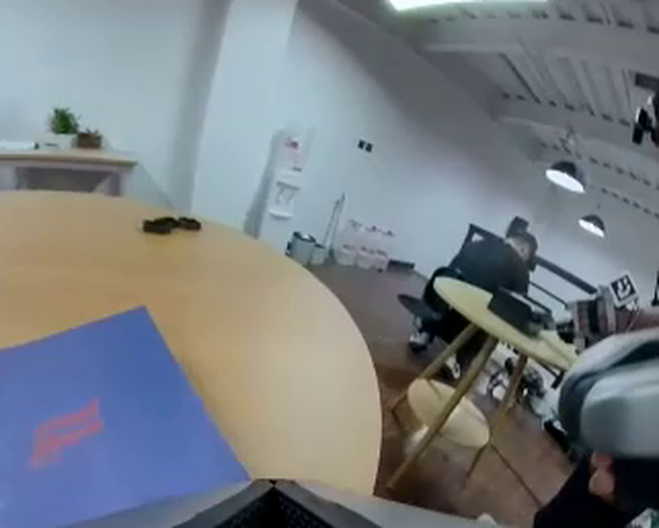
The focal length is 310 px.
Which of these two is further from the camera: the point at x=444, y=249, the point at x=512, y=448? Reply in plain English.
The point at x=444, y=249, I'd say.
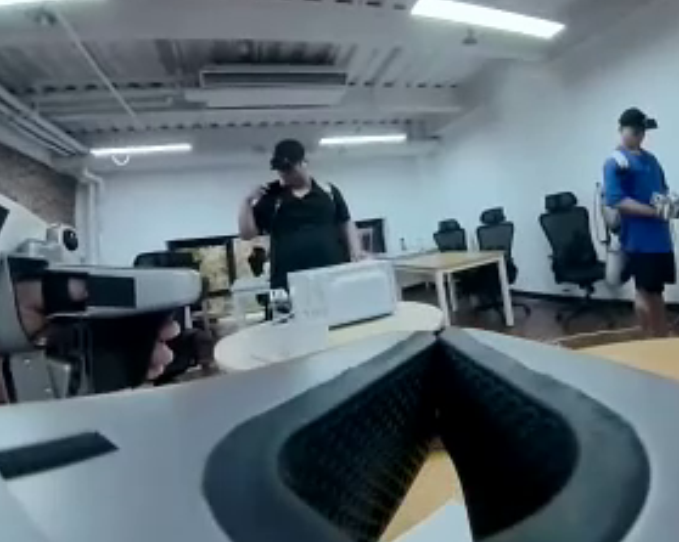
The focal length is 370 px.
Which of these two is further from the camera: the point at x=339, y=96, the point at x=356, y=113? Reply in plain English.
The point at x=356, y=113, I'd say.
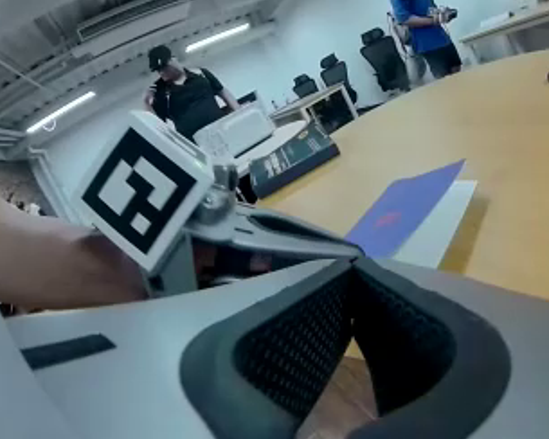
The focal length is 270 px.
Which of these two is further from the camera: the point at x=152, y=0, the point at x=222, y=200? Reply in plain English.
The point at x=152, y=0, I'd say.
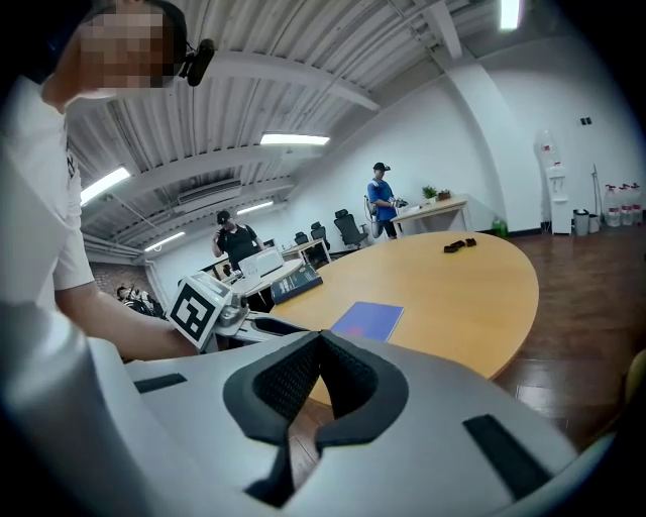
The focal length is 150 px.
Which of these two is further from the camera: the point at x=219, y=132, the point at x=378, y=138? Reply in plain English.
The point at x=378, y=138, I'd say.
